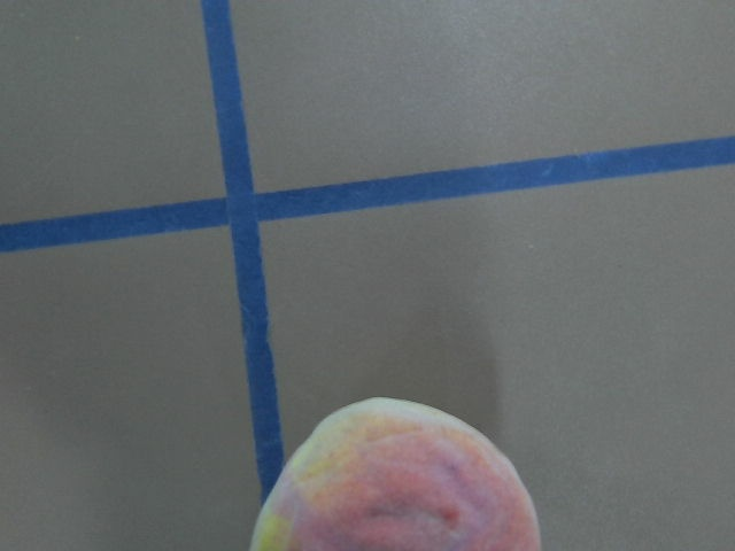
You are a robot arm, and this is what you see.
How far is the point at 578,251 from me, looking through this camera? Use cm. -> 19.0 cm
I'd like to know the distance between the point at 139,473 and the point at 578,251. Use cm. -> 17.6 cm
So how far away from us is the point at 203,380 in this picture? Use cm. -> 18.9 cm
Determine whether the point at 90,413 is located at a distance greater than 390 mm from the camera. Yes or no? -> no
